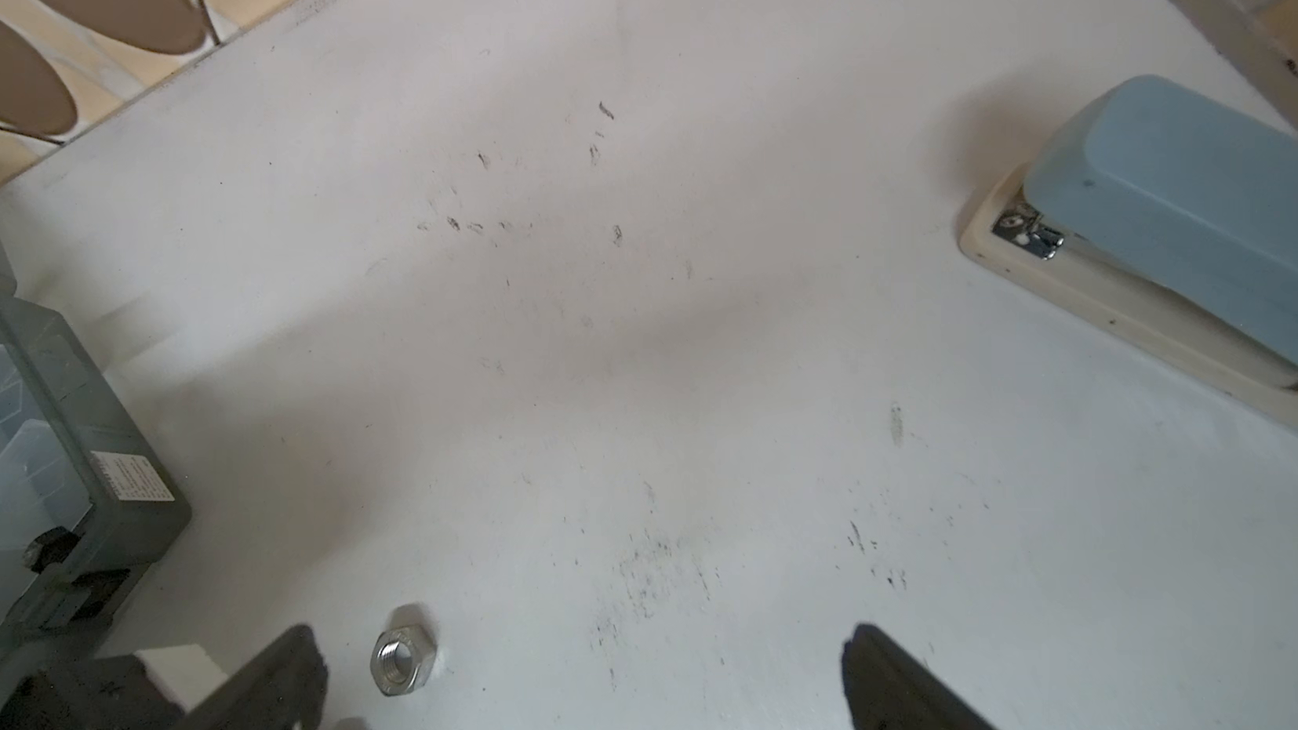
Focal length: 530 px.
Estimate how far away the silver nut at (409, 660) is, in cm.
23.2
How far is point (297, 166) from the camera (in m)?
0.331
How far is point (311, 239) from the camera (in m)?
0.312
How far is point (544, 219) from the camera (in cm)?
27.1
